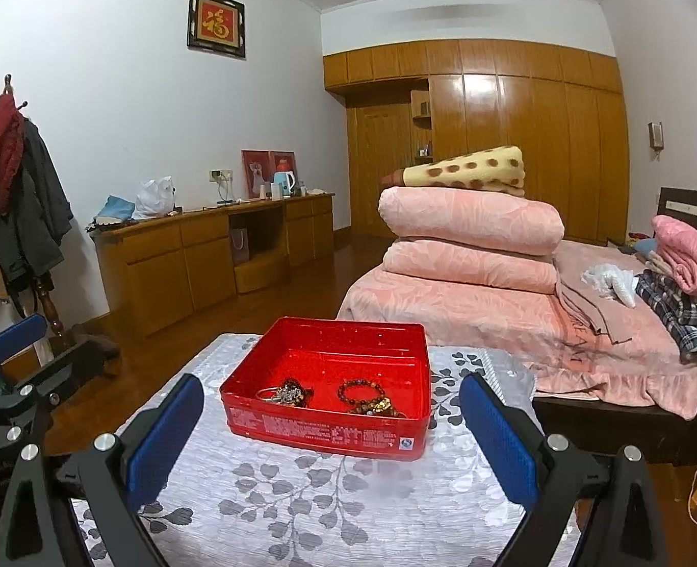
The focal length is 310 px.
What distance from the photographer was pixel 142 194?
1.435 metres

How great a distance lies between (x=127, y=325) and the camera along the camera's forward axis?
1.489 meters

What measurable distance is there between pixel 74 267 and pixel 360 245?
288.3 centimetres

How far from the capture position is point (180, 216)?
1550mm

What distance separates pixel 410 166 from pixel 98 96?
11.210 ft

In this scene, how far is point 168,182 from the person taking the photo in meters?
1.579

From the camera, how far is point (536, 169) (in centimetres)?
268.2

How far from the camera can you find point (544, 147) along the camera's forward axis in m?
2.562

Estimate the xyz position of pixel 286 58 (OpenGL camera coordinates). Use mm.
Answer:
(-631, 2430, -2691)

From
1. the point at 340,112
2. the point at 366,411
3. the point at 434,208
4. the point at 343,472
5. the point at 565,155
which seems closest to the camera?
the point at 343,472

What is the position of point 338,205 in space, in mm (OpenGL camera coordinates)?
(-127, 1008, -3997)

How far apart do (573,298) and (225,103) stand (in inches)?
106.32

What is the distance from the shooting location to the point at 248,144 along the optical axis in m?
2.497

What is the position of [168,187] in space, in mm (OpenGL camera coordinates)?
(-1069, 587, -1592)

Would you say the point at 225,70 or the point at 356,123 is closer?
the point at 225,70

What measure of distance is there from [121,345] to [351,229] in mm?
3366

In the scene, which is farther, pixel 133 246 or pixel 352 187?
pixel 352 187

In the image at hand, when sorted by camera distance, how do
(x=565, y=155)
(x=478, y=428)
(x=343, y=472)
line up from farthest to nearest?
(x=565, y=155) → (x=343, y=472) → (x=478, y=428)

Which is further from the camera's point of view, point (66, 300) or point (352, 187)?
point (352, 187)

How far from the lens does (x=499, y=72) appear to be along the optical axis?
2486 millimetres

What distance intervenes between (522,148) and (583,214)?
0.947 meters

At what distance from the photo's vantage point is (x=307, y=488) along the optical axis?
27.6 cm

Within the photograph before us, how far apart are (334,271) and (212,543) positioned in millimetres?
2517
